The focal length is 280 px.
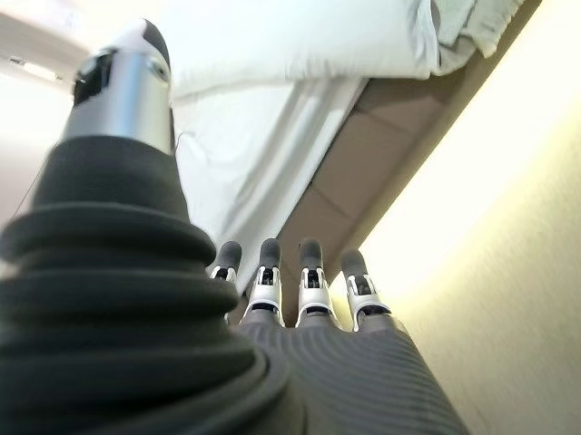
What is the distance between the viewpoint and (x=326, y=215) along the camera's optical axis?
2.091 feet

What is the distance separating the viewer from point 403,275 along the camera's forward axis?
26.09 inches

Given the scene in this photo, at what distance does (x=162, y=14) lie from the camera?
41.67 inches

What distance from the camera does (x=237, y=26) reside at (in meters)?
0.66

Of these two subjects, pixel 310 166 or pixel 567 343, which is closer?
pixel 567 343

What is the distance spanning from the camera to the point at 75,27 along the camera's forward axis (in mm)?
2456

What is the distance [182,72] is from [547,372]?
107.8 centimetres

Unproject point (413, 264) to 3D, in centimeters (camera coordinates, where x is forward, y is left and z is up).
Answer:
(65.5, -32.3, -14.4)

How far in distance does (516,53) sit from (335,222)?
0.44 m

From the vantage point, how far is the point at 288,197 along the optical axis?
2.299 ft

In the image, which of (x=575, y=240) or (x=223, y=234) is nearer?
(x=575, y=240)

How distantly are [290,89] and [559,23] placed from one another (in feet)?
1.61

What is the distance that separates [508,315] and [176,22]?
1146 millimetres

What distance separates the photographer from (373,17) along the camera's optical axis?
0.47m

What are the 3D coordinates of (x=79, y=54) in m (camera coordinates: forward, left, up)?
(2.519, 1.648, 1.258)

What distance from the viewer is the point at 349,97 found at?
61.8 centimetres

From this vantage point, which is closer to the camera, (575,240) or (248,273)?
(575,240)

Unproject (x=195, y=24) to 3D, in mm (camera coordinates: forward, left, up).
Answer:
(828, 214, 504)

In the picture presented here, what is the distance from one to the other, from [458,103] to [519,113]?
0.16 meters

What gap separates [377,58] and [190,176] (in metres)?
0.58

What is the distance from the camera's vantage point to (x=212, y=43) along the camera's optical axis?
73.8cm
